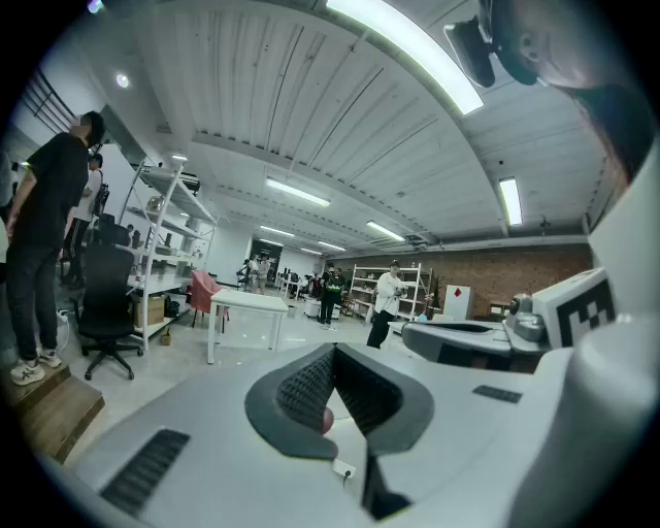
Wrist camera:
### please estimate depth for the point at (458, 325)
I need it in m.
0.14

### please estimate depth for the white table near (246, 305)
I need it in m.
1.47

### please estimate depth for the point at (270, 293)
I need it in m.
5.59

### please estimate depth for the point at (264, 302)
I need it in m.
1.70

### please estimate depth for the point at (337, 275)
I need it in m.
3.83

